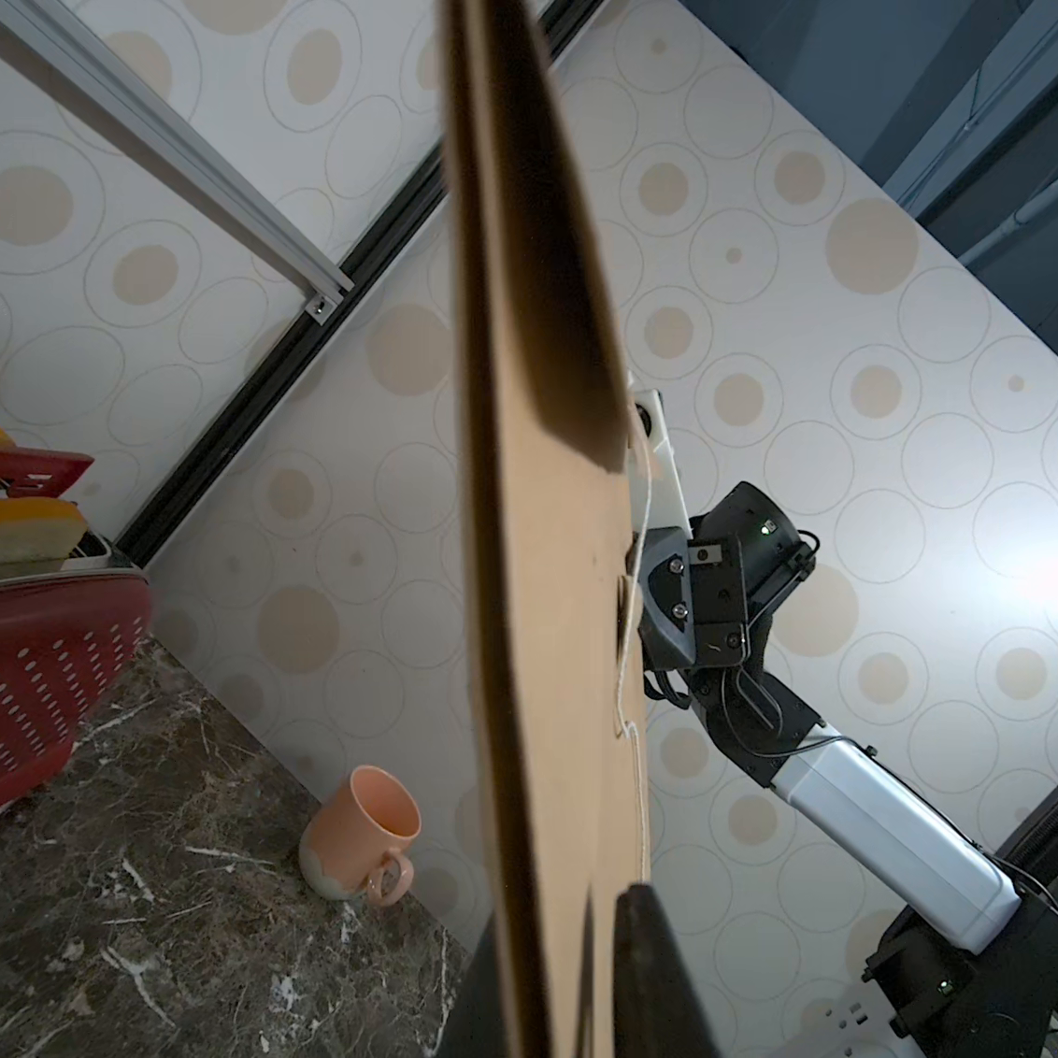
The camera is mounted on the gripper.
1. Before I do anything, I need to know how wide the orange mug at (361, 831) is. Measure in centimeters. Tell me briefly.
Probably around 10.4 centimeters.
